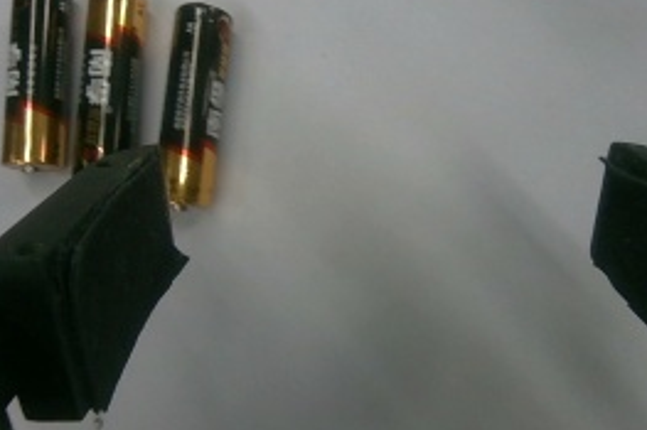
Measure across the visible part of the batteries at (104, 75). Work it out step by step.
Actual span ≈ 1.3 cm
Edges: (85, 75), (141, 77)
Span in pixels = √((141 - 85)² + (77 - 75)²) = 56 px
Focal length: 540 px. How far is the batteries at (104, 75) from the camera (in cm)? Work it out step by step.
Depth = focal length × actual span / span in pixels = 540 × 1.3 / 56 = 12.5 cm
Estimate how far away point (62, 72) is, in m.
0.139
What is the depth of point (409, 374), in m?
0.127
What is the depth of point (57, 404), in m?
0.068
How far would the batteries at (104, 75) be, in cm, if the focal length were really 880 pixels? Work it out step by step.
Depth = focal length × actual span / span in pixels = 880 × 1.3 / 56 = 20.4 cm
